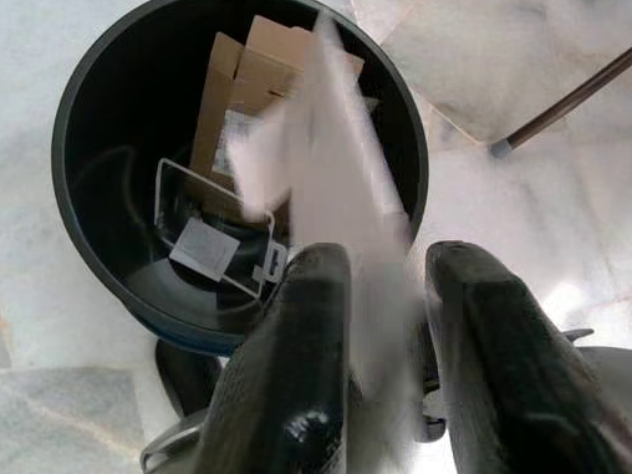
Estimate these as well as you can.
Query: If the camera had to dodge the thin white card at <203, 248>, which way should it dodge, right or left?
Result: Right
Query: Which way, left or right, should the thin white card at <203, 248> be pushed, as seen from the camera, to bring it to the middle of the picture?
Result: Right
